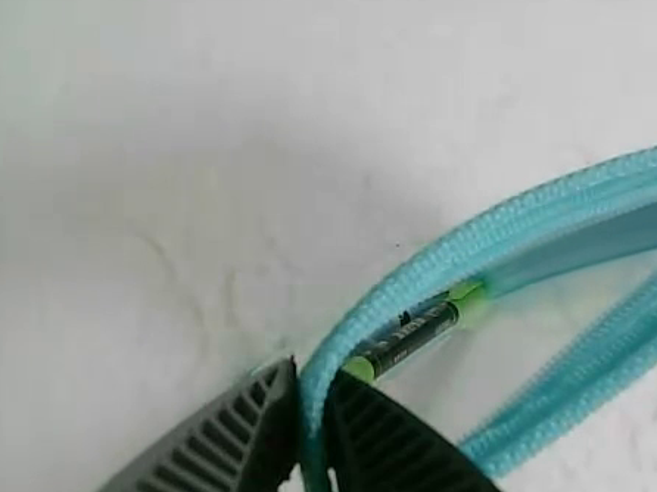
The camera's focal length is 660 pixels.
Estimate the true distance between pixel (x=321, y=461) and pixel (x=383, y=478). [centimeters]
Roughly 2.0 cm in a straight line.
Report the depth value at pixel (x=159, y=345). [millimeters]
309 mm from the camera.
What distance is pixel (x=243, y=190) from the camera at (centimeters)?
It's about 32.5 cm away.
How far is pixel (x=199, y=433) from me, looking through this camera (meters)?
It's about 0.108 m away.
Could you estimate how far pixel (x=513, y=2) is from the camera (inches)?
Approximately 13.7 in.
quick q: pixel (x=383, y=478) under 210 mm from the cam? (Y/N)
Y
